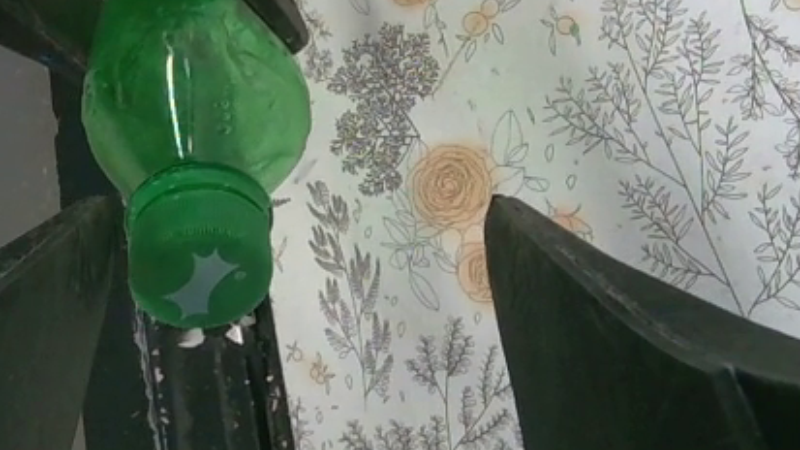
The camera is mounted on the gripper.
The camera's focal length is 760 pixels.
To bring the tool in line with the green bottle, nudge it left.
